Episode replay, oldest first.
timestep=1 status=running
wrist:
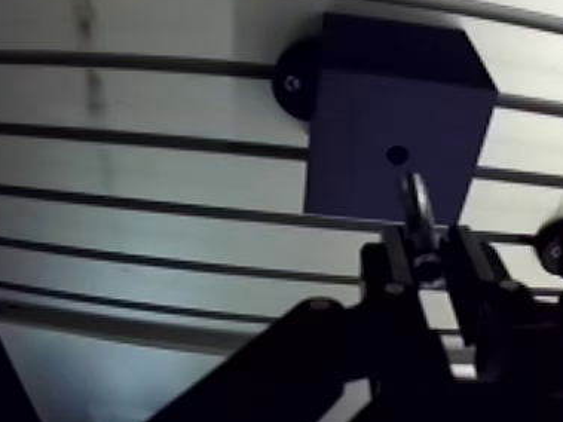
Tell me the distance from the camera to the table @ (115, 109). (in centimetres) 31.7
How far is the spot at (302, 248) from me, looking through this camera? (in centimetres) 37.6
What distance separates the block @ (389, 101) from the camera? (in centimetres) 22.7
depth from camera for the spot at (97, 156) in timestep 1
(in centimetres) 34.0
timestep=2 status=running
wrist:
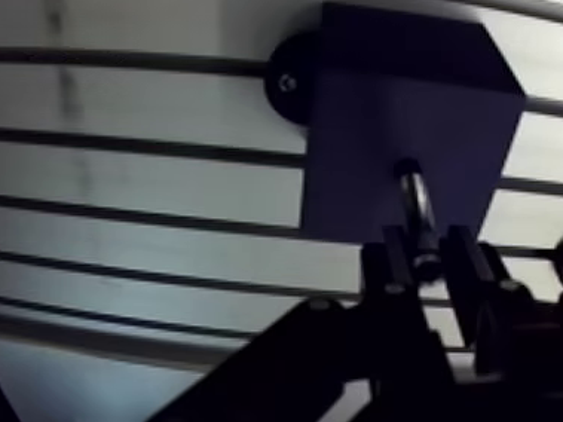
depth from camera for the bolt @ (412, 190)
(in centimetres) 19.4
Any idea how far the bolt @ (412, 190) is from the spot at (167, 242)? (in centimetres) 18.6
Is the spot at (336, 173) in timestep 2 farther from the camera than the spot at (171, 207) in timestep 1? No
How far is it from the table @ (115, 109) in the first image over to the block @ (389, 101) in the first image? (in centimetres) 16.8
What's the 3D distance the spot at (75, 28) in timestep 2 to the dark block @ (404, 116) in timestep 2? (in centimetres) 16.4
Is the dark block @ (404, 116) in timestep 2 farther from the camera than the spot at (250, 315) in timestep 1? No
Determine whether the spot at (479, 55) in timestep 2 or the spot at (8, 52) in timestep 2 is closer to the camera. spot at (479, 55) in timestep 2
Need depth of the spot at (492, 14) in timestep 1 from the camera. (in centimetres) 27.0
